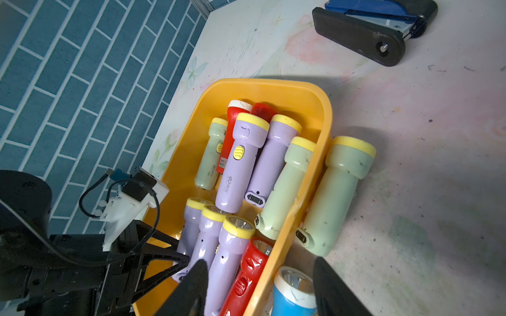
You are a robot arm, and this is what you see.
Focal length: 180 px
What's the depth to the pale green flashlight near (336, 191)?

18.5 centimeters

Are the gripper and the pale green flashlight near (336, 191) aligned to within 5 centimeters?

no

